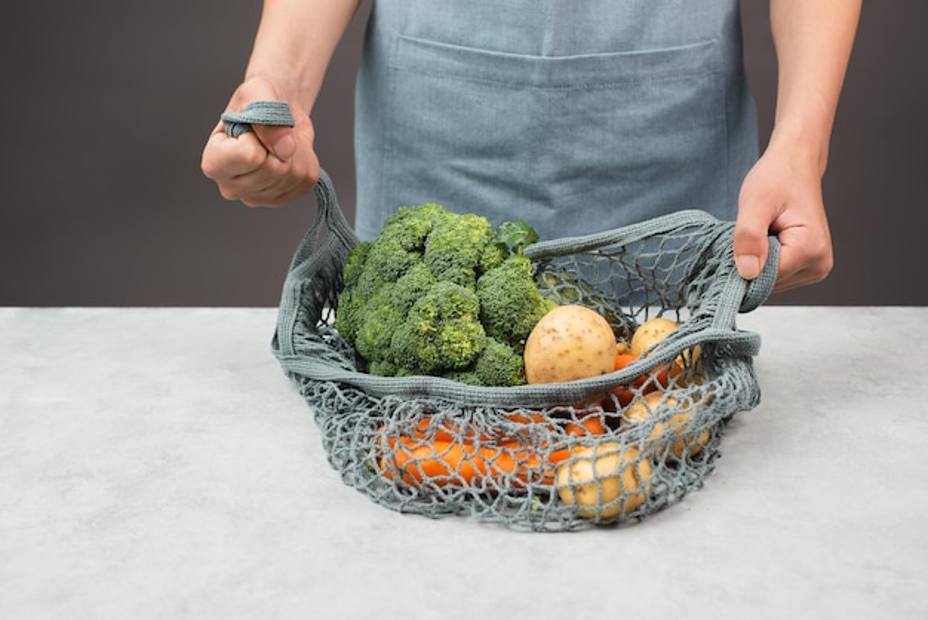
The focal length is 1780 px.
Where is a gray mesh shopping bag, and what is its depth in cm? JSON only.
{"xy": [544, 421], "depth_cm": 136.3}
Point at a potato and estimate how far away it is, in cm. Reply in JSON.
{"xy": [569, 346], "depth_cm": 139.2}
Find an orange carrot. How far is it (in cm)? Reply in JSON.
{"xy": [458, 463], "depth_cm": 133.7}
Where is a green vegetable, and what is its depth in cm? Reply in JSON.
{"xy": [442, 297], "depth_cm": 143.8}
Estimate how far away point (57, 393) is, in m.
1.56
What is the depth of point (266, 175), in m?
1.50
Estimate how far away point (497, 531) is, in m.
1.30
